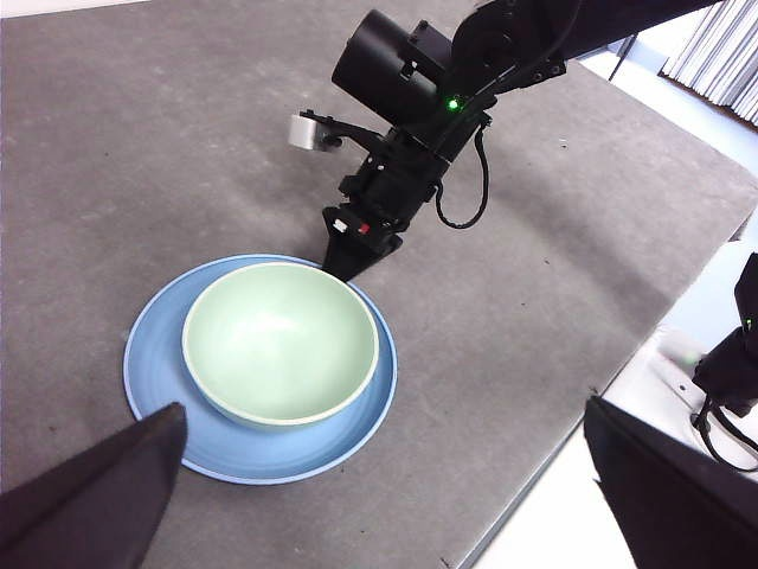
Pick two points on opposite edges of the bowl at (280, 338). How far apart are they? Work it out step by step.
Real size ≈ 14.4 cm
Opposite edges: (182, 344), (378, 344)
Size in the image = 378 - 182 = 196 px
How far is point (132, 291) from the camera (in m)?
0.450
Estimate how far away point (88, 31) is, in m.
0.683
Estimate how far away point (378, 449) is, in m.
0.410
